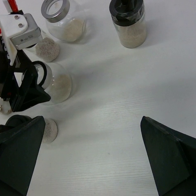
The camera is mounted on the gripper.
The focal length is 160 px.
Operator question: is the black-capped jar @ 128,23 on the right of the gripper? yes
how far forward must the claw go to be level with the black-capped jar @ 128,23 216mm
